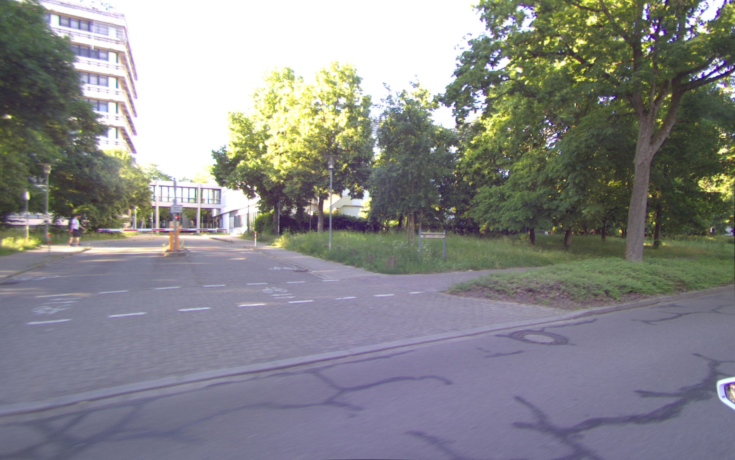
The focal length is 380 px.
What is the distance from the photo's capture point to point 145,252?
52.0 feet

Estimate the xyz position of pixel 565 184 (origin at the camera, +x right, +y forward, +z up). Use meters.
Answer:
(9.56, 18.49, 2.26)

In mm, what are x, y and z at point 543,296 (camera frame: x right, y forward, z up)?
(3782, 8241, -1334)

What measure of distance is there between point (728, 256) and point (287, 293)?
1774 cm

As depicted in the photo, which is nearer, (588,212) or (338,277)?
(338,277)

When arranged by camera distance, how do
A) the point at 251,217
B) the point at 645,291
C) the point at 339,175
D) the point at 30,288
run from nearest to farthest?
the point at 30,288, the point at 645,291, the point at 339,175, the point at 251,217

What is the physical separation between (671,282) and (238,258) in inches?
543

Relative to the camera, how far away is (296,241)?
790 inches

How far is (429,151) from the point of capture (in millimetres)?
17239

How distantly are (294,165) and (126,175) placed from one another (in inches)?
931

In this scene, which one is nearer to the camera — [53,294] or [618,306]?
[53,294]

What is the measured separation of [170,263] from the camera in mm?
12083

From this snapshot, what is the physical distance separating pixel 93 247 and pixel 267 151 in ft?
41.4

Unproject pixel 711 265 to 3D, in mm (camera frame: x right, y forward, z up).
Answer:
(11317, 12487, -1040)

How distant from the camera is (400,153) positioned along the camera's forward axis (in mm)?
15591

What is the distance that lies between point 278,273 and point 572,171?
13246mm

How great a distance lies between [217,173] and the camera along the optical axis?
29844mm

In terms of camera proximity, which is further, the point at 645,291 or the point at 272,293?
the point at 645,291

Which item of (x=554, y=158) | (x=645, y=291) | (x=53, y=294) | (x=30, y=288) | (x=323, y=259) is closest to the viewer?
(x=53, y=294)

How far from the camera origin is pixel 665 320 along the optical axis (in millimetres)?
6639

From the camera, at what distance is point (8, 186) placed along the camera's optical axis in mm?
22355

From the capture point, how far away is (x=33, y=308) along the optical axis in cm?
628

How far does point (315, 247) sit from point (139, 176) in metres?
33.3
